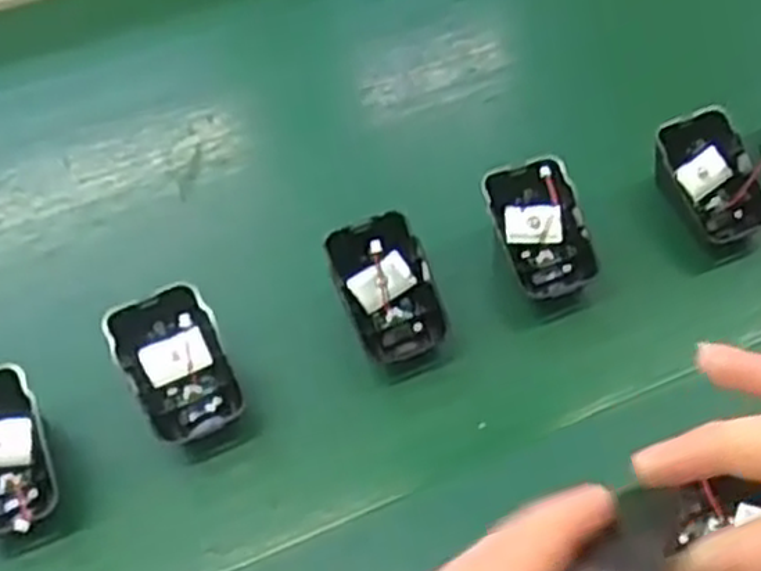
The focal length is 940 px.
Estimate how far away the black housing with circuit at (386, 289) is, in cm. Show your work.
Endpoints: (363, 222), (413, 361)
Physical size ≈ 7.2 cm
Size in pixels = sqrt((413 - 363)^2 + (361 - 222)^2) = 148 px
Depth = focal length * physical size / size in pixels = 940 * 7.2 / 148 = 45.7 cm
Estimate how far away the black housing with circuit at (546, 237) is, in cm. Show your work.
Endpoints: (520, 165), (563, 298)
Physical size ≈ 7.1 cm
Size in pixels = sqrt((563 - 520)^2 + (298 - 165)^2) = 140 px
Depth = focal length * physical size / size in pixels = 940 * 7.1 / 140 = 47.7 cm
